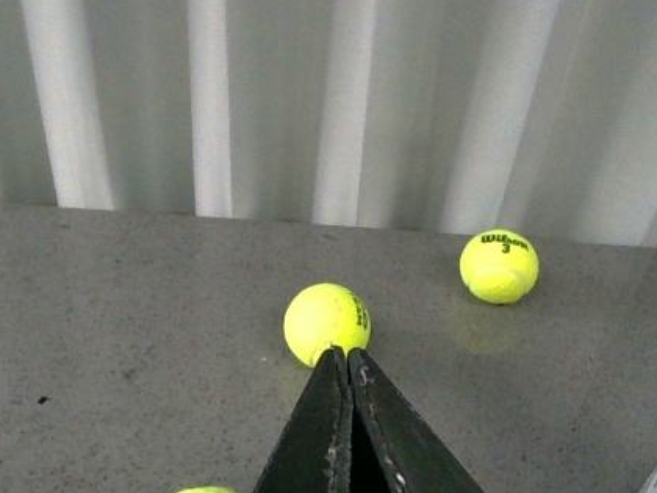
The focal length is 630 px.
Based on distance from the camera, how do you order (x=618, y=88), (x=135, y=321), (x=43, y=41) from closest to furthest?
(x=135, y=321) < (x=43, y=41) < (x=618, y=88)

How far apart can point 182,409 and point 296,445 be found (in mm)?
393

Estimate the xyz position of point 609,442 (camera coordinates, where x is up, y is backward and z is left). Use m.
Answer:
(-0.142, -0.470, -0.203)

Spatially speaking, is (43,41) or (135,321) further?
(43,41)

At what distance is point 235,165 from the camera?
64.1cm

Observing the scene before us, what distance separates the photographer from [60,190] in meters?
0.673

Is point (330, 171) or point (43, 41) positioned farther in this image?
point (330, 171)

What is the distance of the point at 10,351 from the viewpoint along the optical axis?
18.61 inches

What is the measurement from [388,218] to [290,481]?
63.6 centimetres

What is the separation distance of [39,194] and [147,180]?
0.432 feet

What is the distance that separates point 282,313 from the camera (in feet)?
1.815

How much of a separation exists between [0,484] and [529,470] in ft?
1.137

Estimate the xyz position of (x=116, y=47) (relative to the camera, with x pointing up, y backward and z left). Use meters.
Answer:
(0.192, -0.587, 0.205)

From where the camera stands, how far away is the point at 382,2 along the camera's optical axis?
55.7 cm

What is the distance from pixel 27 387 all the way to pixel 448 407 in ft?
1.031

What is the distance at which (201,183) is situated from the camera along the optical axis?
67.0 cm

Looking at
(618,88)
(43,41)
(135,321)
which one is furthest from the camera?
(618,88)

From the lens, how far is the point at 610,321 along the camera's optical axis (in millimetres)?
602

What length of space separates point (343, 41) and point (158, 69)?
0.610ft

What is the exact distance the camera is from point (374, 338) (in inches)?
21.19

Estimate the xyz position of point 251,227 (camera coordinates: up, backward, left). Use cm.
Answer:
(2.1, -68.1, 8.5)

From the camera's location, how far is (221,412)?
445 millimetres
